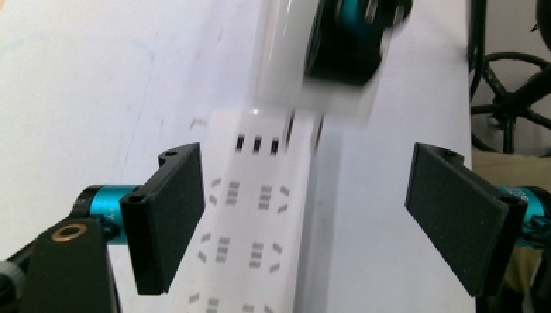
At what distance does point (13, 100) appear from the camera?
316mm

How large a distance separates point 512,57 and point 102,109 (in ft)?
3.611

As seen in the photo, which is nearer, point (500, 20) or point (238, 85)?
point (238, 85)

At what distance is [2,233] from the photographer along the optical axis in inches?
10.65

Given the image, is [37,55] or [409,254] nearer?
[409,254]

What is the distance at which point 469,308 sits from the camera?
217 mm

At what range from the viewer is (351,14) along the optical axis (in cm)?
14.3

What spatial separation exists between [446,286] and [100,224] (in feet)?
0.791

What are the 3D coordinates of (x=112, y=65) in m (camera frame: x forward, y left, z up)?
(0.319, 0.171, 0.095)

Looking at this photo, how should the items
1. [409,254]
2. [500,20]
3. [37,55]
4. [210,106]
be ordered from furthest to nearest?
[500,20] → [37,55] → [210,106] → [409,254]

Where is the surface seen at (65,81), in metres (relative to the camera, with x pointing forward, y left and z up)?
(0.318, 0.219, 0.079)

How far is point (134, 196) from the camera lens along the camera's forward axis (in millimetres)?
73

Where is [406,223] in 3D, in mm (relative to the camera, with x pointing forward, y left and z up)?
(240, -104, -53)

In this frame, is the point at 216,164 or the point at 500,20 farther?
the point at 500,20

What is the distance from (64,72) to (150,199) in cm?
33.1

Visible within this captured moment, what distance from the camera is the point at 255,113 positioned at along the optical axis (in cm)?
25.2

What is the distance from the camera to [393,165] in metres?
0.256

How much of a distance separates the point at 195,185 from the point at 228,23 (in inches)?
10.38

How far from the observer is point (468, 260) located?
0.260 ft

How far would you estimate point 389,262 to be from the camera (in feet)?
0.762

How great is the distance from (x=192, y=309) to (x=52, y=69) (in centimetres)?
29.1

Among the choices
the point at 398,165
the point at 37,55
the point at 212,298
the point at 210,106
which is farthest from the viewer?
the point at 37,55

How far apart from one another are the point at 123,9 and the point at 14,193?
8.68 inches
